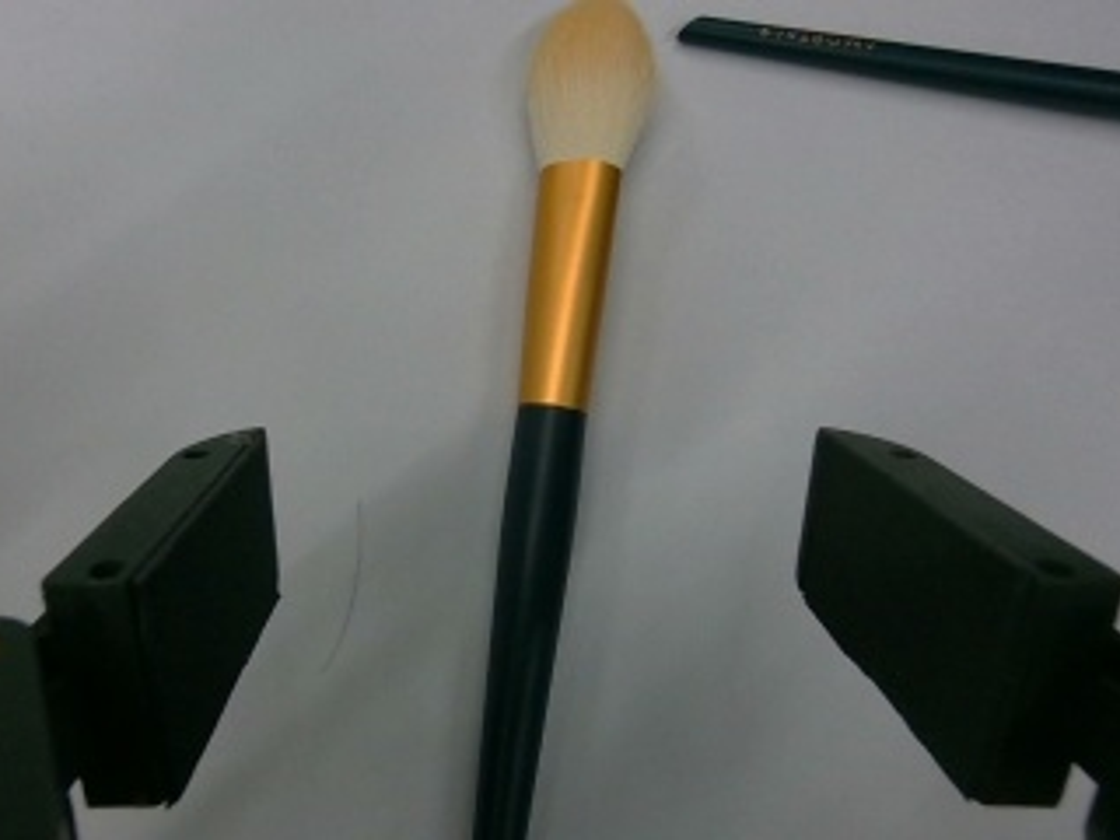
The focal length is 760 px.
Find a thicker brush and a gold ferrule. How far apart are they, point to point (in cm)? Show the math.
Thicker brush: pixel (596, 61), depth: about 14.4 cm
Gold ferrule: pixel (568, 236), depth: about 14.2 cm
Difference across the image: about 3.5 cm
Depth difference = 14.4 - 14.2 = 0.2 cm
Straight-line distance = sqrt(difference across the image^2 + depth difference^2) = sqrt(3.5^2 + 0.2^2) = 3.5 cm
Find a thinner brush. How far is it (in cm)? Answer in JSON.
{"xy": [1093, 92], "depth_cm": 15.4}
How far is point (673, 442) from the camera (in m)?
0.147
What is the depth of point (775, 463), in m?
0.146
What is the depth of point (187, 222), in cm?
15.1
